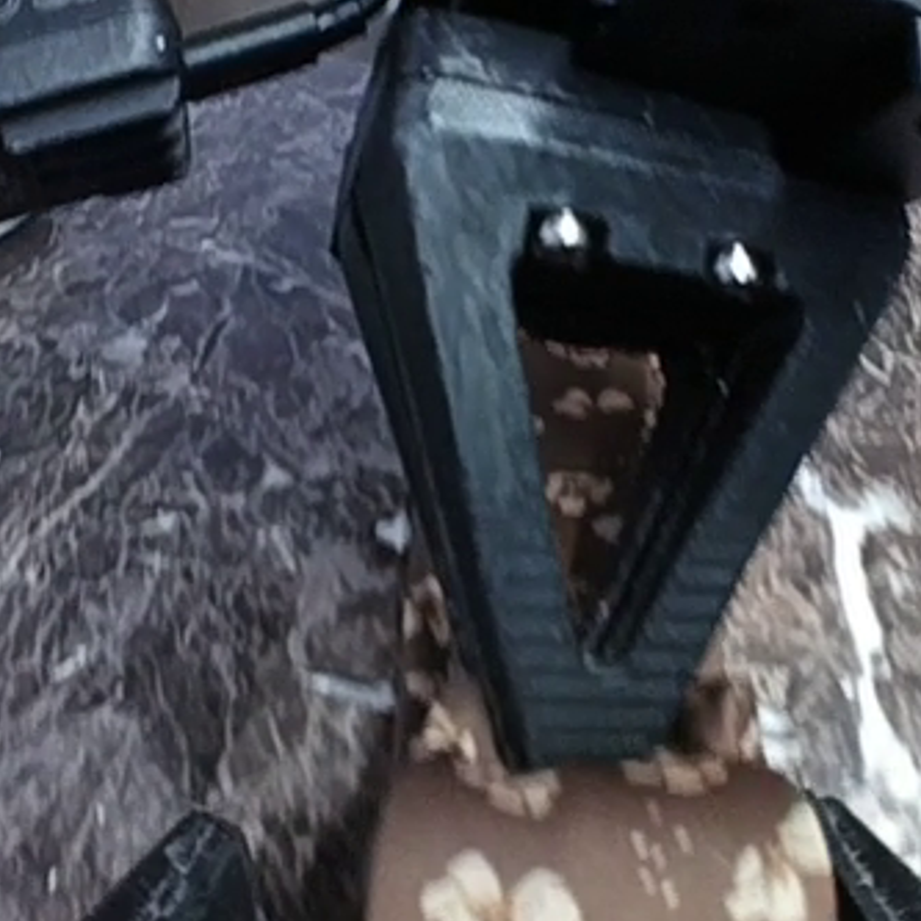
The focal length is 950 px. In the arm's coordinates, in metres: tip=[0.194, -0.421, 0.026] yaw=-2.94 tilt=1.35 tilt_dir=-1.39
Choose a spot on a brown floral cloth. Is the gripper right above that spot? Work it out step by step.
Brown floral cloth: pixel (637, 889)
Going straight down, the gripper lands at: (504, 917)
Offset right in the picture ~ 0.009 m
Offset up in the picture ~ -0.012 m, after correcting for the viewing angle (in raw pixels, the point is above the landing spot)
Picture right, in the arm's axes = (cos(yaw), sin(yaw)) = (cos(-2.94), sin(-2.94)) = (-0.980, -0.200)
Picture up, in the arm's axes = (-sin(yaw), cos(yaw)) = (0.200, -0.980)
Move = offset right * picture right + offset up * picture up = 0.009 * (-0.980, -0.200) + (-0.012) * (0.200, -0.980) = (-0.011, 0.010) m
Target = tip + move = (0.194, -0.421) + (-0.011, 0.010) = (0.183, -0.411) m
Length of the move = sqrt((-0.011)**2 + 0.010**2) = 0.015 m
Lined up (within 0.02 m)? 0.015 < 0.02, so yes
